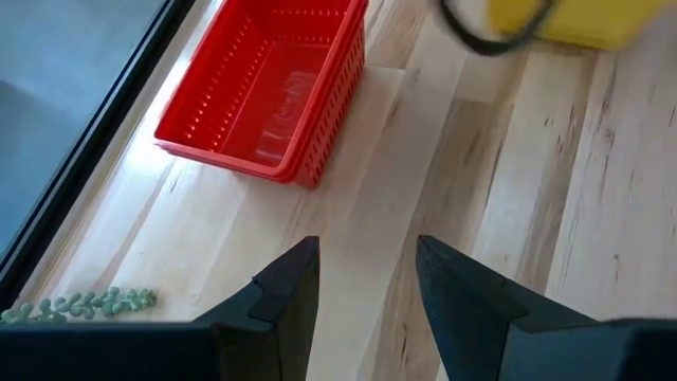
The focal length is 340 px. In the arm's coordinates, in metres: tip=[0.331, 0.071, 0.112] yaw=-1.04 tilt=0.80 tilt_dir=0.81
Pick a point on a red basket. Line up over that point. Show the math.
Red basket: at (255, 112)
Where the gripper would land: (412, 298)
Gap right in the image ≈ -0.117 m
Gap up in the image ≈ 0.156 m
Image right, in the arm's axes = (cos(yaw), sin(yaw)) = (cos(-1.04), sin(-1.04)) = (0.506, -0.862)
Image up, in the arm's axes = (-sin(yaw), cos(yaw)) = (0.862, 0.506)
Move = gap right × image right + gap up × image up = -0.117 × (0.506, -0.862) + 0.156 × (0.862, 0.506) = (0.075, 0.180) m
Goal = tip + move = (0.331, 0.071) + (0.075, 0.180) = (0.406, 0.251) m
Distance to move = √(0.075² + 0.180²) = 0.195 m
Lined up before the move (within 0.02 m)? 0.195 ≥ 0.02, so no
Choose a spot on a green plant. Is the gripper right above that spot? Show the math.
Green plant: at (116, 302)
Where the gripper would land: (412, 298)
Gap right in the image ≈ -0.236 m
Gap up in the image ≈ 0.004 m
Image right, in the arm's axes = (cos(yaw), sin(yaw)) = (cos(-1.04), sin(-1.04)) = (0.506, -0.862)
Image up, in the arm's axes = (-sin(yaw), cos(yaw)) = (0.862, 0.506)
Move = gap right × image right + gap up × image up = -0.236 × (0.506, -0.862) + 0.004 × (0.862, 0.506) = (-0.116, 0.205) m
Goal = tip + move = (0.331, 0.071) + (-0.116, 0.205) = (0.215, 0.276) m
Distance to move = √((-0.116)² + 0.205²) = 0.236 m
Lined up (within 0.02 m)? 0.236 ≥ 0.02, so no
